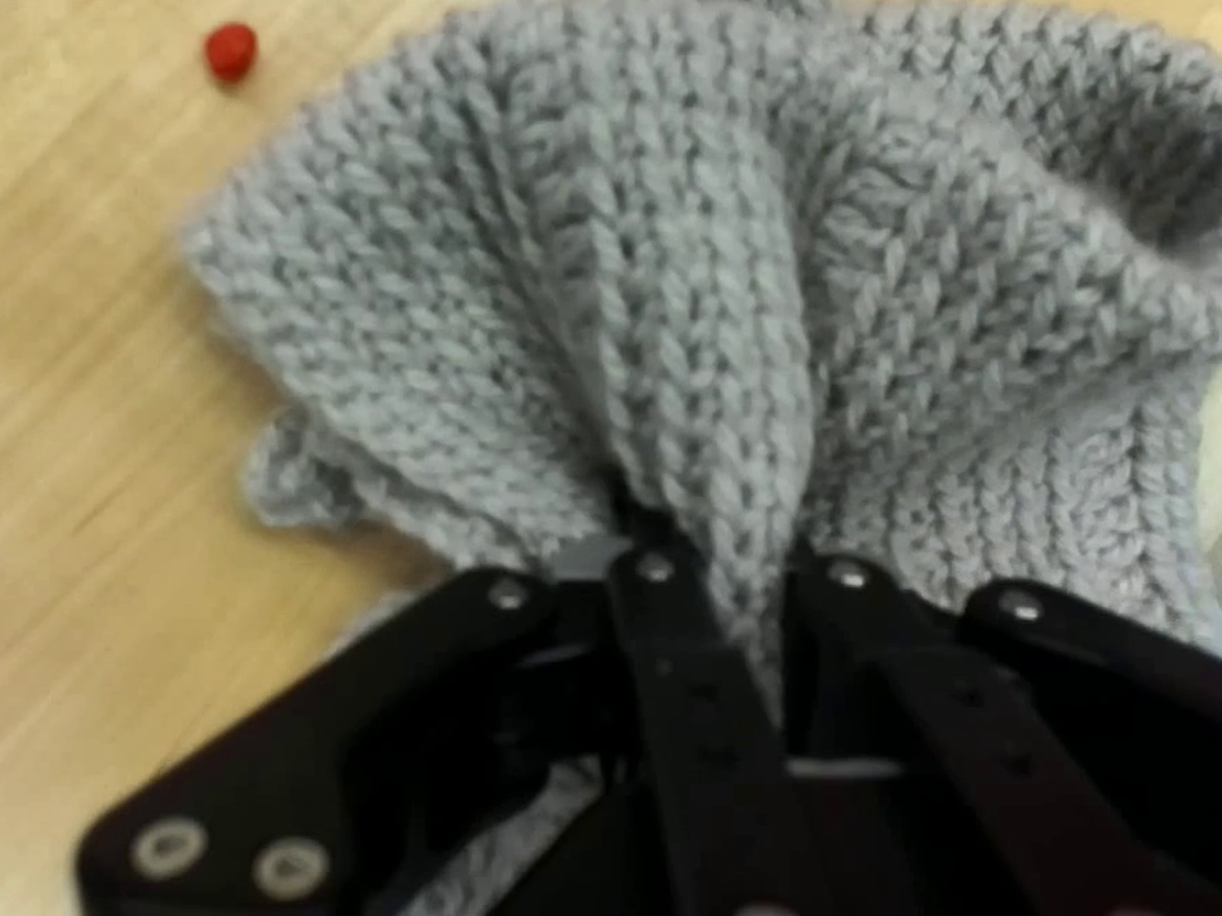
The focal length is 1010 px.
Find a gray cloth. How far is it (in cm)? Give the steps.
Pixel: (443, 295)
Edge pixels: (268, 147), (1197, 439)
Span in the image = √((1197 - 268)² + (439 - 147)²) = 974 px
Physical span ≈ 14.9 cm
Depth = focal length × physical span / span in the image = 1010 × 14.9 / 974 = 15.5 cm
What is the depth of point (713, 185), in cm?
12.9
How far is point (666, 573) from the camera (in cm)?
12.6
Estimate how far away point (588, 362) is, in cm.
13.4
